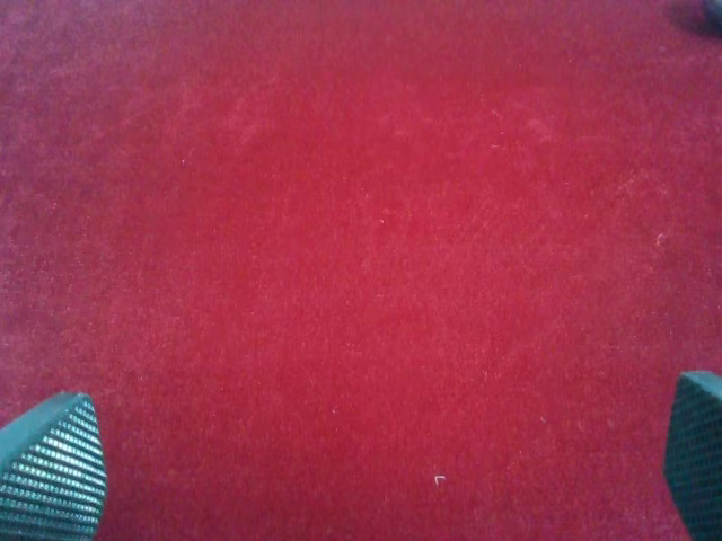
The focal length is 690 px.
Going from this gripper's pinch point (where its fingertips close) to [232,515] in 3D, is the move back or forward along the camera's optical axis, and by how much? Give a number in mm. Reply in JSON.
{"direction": "forward", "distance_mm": 204}

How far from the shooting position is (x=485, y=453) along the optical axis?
1.119 ft

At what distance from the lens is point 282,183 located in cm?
43.3

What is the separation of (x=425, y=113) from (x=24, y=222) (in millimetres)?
262

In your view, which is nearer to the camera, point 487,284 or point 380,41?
point 487,284

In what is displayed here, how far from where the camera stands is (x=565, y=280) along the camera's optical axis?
397mm

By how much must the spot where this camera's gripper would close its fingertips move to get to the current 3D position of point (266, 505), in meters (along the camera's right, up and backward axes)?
(-0.050, -0.082, -0.206)

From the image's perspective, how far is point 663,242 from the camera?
412mm

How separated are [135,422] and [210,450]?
1.65 inches

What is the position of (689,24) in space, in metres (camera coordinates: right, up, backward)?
(0.244, 0.186, -0.520)

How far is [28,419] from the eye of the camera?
0.340ft

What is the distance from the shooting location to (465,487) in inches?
13.07

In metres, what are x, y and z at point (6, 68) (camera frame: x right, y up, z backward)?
(-0.252, 0.143, -0.487)

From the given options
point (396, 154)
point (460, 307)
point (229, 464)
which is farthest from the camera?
point (396, 154)

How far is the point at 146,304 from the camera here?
15.19 inches

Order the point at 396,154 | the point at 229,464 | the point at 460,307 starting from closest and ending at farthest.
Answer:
the point at 229,464 → the point at 460,307 → the point at 396,154

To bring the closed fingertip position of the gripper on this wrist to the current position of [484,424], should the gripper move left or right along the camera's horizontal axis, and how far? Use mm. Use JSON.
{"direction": "right", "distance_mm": 57}

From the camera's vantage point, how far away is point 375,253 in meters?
0.40

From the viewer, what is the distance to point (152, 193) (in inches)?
16.89

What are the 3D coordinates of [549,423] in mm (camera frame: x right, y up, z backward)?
(94, -77, -350)

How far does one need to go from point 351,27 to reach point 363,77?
54 mm

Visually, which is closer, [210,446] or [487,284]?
[210,446]

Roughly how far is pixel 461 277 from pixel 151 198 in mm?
196

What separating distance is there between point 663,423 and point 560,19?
1.030 ft

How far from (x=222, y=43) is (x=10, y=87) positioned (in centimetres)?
14.8

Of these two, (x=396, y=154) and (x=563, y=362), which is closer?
(x=563, y=362)

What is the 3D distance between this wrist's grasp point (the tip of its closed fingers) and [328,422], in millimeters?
235
